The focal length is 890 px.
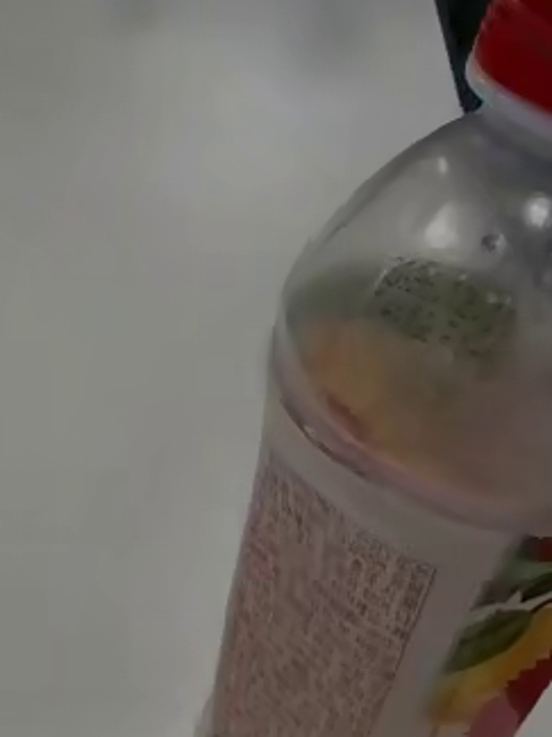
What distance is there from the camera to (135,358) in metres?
0.354

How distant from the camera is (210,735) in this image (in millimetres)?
194

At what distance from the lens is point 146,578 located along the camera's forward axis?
0.271m

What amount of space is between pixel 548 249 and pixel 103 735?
0.182 metres

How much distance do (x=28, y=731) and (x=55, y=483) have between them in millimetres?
91

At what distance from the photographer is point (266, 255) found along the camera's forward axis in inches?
16.89

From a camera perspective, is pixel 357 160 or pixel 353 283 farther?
pixel 357 160

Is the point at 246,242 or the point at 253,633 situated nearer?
the point at 253,633

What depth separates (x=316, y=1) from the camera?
2.387 ft

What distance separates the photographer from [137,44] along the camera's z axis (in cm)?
60.5

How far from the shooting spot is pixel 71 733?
0.748 feet

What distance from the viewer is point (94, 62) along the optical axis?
0.572 metres

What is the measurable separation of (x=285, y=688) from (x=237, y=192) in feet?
1.144

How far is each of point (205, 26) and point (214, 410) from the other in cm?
40.2

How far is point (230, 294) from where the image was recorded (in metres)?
0.399

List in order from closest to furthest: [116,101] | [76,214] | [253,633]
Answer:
1. [253,633]
2. [76,214]
3. [116,101]

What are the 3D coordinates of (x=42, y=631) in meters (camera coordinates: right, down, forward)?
(-0.067, 0.075, 0.251)

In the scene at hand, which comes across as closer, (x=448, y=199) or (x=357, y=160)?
(x=448, y=199)

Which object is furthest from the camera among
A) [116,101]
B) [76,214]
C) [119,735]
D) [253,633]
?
[116,101]

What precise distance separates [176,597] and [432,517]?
0.166 metres

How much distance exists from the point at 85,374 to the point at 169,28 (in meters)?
0.373

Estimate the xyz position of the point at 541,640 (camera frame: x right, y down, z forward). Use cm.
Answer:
(4.2, 4.2, 13.4)

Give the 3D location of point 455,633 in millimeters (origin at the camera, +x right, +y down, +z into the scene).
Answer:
(27, 40, 129)
